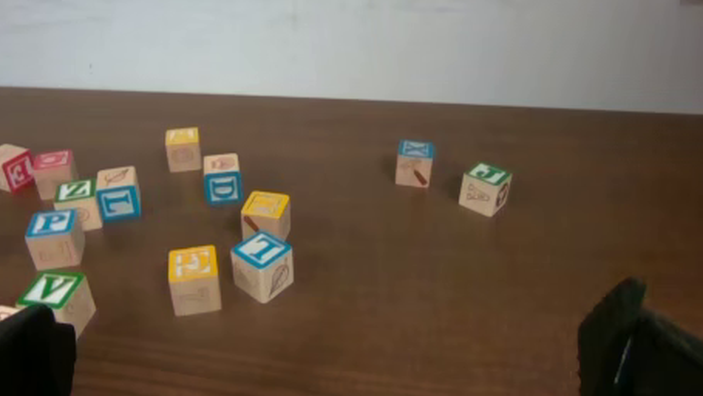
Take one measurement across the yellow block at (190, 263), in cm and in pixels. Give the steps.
True size ~ 3.0 cm
Edge pixels: (168, 267), (214, 260)
Apparent size = sqrt((214 - 168)**2 + (267 - 260)**2) = 47 px
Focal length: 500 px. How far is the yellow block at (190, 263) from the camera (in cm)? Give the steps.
Distance from the camera = focal length * true size / apparent size = 500 * 3.0 / 47 = 31.9 cm
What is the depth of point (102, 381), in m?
0.288
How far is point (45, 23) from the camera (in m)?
0.649
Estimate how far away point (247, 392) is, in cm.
28.3
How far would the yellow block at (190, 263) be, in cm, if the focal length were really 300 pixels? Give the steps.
Distance from the camera = focal length * true size / apparent size = 300 * 3.0 / 47 = 19.1 cm
